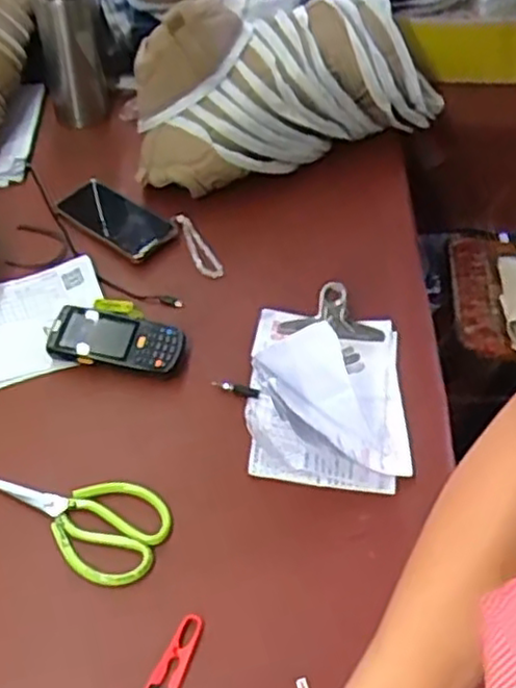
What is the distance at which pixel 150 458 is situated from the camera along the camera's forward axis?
2.757 ft

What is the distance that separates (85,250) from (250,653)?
0.520 m

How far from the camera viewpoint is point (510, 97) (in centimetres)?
115.5

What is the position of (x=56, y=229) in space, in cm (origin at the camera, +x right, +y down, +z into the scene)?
(-25.5, -14.2, 92.2)

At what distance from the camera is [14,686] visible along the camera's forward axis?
0.591 meters

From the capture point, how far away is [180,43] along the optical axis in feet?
2.807

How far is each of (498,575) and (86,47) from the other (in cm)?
85.3

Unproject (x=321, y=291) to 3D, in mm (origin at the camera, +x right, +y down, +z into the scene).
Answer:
(70, -55, 832)

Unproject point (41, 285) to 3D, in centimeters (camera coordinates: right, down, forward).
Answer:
(-26.0, -6.8, 86.3)

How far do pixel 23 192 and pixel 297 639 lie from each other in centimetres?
67.8

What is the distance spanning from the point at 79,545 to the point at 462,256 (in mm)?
778

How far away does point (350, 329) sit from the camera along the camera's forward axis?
0.823 m

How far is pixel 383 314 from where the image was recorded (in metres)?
0.830

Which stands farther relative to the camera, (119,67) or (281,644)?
(119,67)

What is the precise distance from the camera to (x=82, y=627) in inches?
24.15

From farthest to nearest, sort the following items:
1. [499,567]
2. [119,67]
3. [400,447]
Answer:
[119,67], [400,447], [499,567]

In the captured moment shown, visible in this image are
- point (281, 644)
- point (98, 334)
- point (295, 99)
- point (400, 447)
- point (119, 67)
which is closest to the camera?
point (281, 644)

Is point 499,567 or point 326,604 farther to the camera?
point 326,604

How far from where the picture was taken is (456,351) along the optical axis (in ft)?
3.538

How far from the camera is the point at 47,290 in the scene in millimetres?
859

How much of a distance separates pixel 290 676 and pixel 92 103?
82.9 centimetres

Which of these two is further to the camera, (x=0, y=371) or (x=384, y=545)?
(x=0, y=371)

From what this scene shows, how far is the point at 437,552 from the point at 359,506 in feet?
0.906
